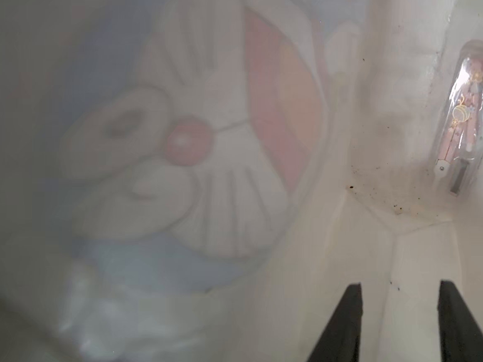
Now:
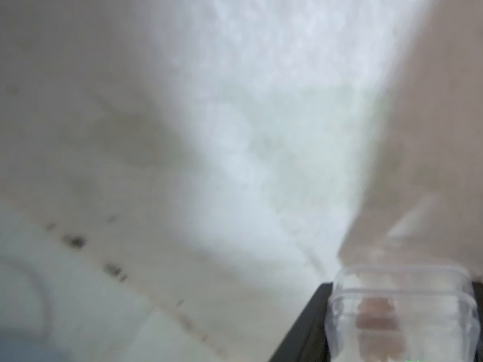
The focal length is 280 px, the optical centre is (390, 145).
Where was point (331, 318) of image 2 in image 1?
moved
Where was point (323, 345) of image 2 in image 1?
on the gripper
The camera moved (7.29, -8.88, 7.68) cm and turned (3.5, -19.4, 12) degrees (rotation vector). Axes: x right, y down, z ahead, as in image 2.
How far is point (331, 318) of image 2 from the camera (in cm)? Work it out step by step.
Match in image 1: it moved, so can't triangulate
Depth ~ 7.6 cm
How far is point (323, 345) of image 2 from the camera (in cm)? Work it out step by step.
Match in image 1: it moves with the camera, so can't triangulate
Depth ~ 7.1 cm
